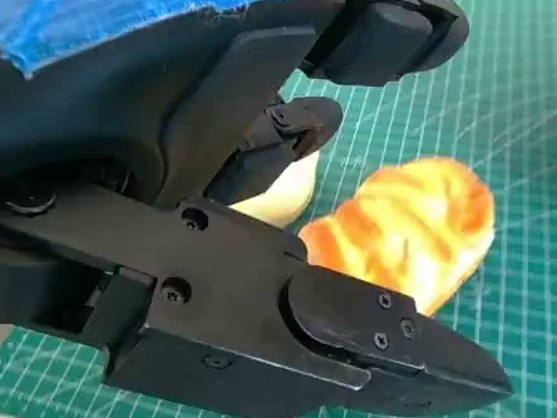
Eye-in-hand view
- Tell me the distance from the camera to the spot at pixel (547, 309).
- 0.212 metres
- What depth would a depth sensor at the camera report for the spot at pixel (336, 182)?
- 0.277 metres
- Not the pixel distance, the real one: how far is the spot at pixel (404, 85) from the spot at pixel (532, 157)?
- 0.095 metres
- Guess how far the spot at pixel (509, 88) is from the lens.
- 0.306 metres
